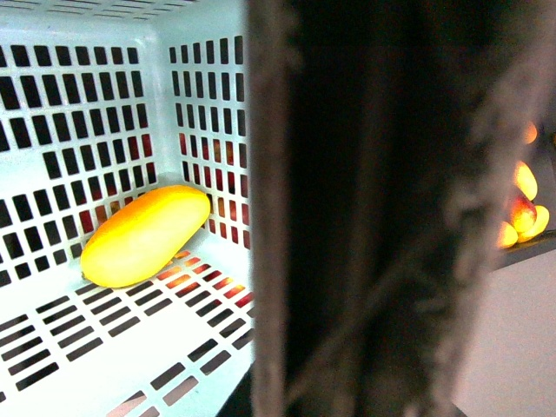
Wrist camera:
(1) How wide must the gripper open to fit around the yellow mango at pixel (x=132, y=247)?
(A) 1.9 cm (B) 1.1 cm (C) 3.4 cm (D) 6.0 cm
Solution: (D)
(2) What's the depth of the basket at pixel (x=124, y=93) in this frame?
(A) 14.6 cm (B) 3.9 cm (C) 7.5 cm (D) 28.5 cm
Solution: (D)
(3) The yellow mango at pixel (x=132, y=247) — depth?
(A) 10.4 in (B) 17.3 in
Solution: (A)
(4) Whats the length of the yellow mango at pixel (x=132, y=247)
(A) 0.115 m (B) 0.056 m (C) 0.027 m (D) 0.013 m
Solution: (A)
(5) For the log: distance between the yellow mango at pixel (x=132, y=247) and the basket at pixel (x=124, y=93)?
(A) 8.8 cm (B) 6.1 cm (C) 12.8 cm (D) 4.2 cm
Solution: (C)
